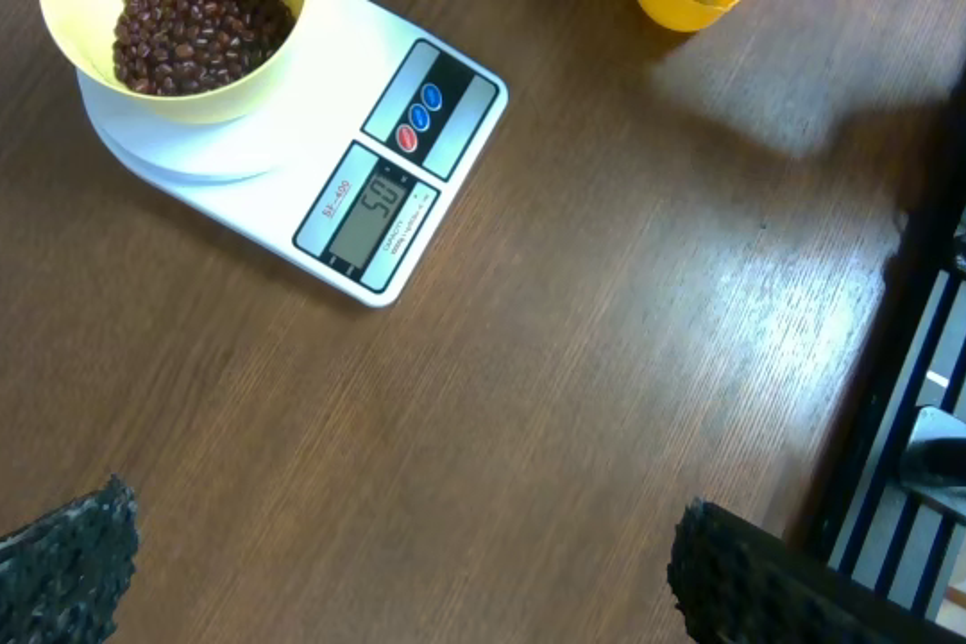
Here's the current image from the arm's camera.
In the gripper's frame, the scale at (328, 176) sits relative to its pointing line, up or down, at six millimetres up.
Right now, the bowl at (84, 27) is two hundred ninety millimetres from the gripper tips.
To be in line with the scale, the fingertips should slide forty-six millimetres to the left.
